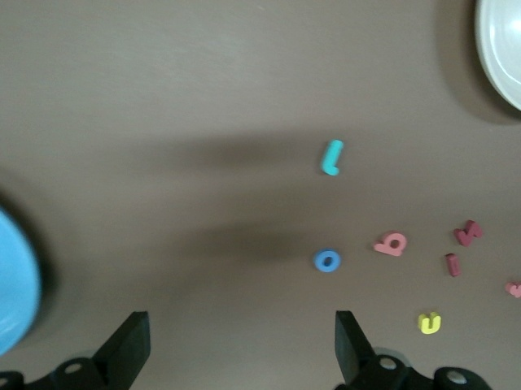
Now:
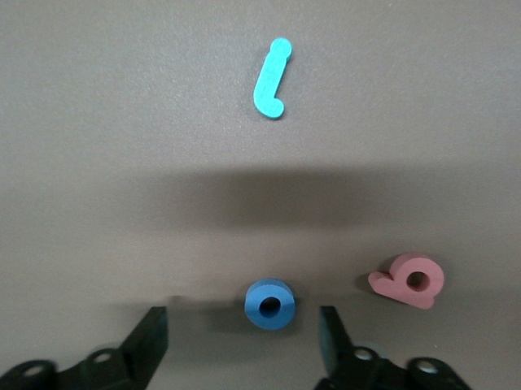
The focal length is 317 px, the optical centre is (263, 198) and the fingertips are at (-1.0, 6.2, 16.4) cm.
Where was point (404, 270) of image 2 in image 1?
[388, 239]
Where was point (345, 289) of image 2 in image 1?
[361, 250]
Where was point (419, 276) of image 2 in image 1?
[395, 241]
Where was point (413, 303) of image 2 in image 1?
[392, 254]
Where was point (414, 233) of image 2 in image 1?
[392, 221]
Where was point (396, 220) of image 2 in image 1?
[380, 215]
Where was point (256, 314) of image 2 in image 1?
[321, 265]
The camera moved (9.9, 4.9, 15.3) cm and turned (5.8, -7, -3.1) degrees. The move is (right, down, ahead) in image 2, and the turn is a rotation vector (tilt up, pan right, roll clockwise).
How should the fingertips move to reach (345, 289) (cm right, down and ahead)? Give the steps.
Same point in image 1: (361, 250)
Lens distortion: small
Corrected for the turn = (361, 250) rotated by (-5.8, 7, 3.1) degrees = (404, 294)
Parallax in x = 404 - 345 = 59 px
Pixels from centre = 404 - 263 = 141 px
Depth = (focal length * move right - pixels from centre * move ahead) / parallax = (317 * 9.9 - 141 * 15.3) / 59 = (3138.3 - 2157.3) / 59 = 981 / 59 = 16.6 cm
Right of the camera = (x - centre x) * depth / focal length = (345 - 263) * 16.6 / 317 = 4.3 cm
Down from the camera = (y - centre y) * depth / focal length = (289 - 198) * 16.6 / 317 = 4.8 cm
Offset = (right, down, depth) - fingertips = (4.3, 4.8, 16.6) - (-1.0, 6.2, 16.4) = (5.3, -1.4, 0.2) cm
Between the fingers? no
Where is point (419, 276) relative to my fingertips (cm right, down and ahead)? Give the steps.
Same point in image 1: (395, 241)
Lens distortion: small
Corrected for the turn = (395, 241) rotated by (-5.8, 7, 3.1) degrees = (443, 287)
Parallax in x = 443 - 419 = 24 px
Pixels from centre = 443 - 263 = 180 px
Depth = (focal length * move right - pixels from centre * move ahead) / parallax = (317 * 9.9 - 180 * 15.3) / 24 = (3138.3 - 2754) / 24 = 384.3 / 24 = 16.0 cm
Right of the camera = (x - centre x) * depth / focal length = (419 - 263) * 16.0 / 317 = 7.9 cm
Down from the camera = (y - centre y) * depth / focal length = (276 - 198) * 16.0 / 317 = 3.9 cm
Offset = (right, down, depth) - fingertips = (7.9, 3.9, 16.0) - (-1.0, 6.2, 16.4) = (8.9, -2.3, -0.4) cm
Between the fingers? no
